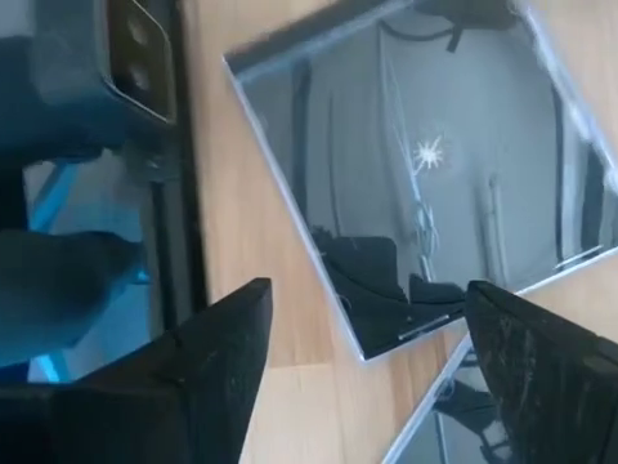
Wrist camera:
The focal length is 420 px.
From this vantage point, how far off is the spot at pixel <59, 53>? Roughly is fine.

Estimated at 0.14 m.

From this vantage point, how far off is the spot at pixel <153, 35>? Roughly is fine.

Estimated at 0.16 m.

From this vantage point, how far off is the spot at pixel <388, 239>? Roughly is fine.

Estimated at 0.17 m.

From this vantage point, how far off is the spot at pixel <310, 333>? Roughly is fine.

Estimated at 0.17 m.

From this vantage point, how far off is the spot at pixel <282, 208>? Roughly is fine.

Estimated at 0.18 m.

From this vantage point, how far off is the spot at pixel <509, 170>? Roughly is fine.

Estimated at 0.17 m.

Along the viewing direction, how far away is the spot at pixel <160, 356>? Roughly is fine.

0.07 m.

